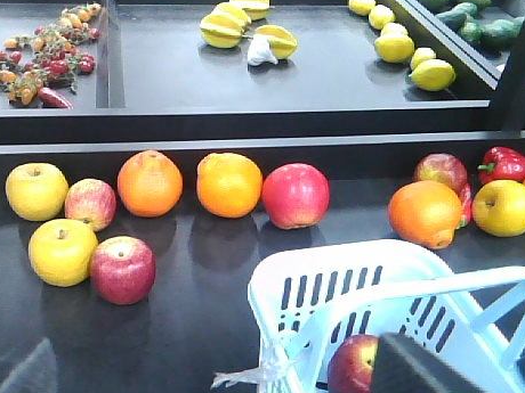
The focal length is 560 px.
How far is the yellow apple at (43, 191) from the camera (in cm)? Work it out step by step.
Physical size: about 7.7 cm
Edges: (6, 191), (66, 191)
Size in the image = 66 - 6 = 60 px
Distance from the camera = focal length * physical size / size in the image = 560 * 7.7 / 60 = 71.9 cm
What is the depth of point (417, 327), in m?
0.573
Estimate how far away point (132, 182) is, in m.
0.765
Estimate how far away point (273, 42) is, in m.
1.208
